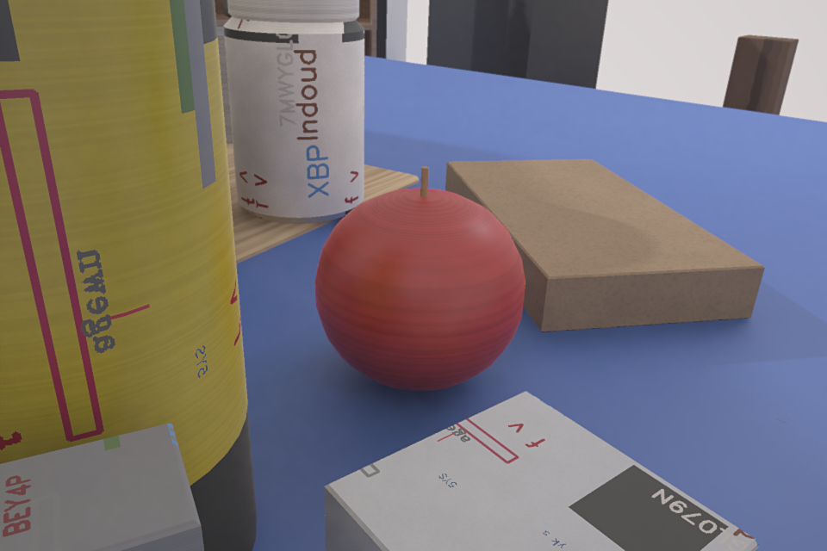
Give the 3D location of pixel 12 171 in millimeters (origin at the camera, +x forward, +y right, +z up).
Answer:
(102, -61, 16)

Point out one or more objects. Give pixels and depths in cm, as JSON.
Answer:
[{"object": "box", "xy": [606, 248], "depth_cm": 31.2}]

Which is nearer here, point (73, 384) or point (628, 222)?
point (73, 384)

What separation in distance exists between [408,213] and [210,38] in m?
0.104

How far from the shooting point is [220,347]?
0.144 meters

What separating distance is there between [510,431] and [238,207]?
0.934 feet

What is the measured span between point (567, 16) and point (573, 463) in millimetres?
2717

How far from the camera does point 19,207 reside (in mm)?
104

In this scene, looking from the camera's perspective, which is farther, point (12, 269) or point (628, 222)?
point (628, 222)

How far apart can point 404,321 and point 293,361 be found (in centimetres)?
7.2

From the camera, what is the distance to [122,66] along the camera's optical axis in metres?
0.107

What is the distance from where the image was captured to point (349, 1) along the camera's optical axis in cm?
36.2

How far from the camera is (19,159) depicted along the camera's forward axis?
0.334 ft

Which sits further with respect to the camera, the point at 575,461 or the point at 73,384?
the point at 575,461

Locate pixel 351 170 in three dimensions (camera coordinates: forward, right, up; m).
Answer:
(0.396, -0.037, 0.062)

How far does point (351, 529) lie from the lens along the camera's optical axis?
15.7 centimetres

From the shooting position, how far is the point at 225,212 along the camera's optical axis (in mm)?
141

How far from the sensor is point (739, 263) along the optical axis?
0.302 meters
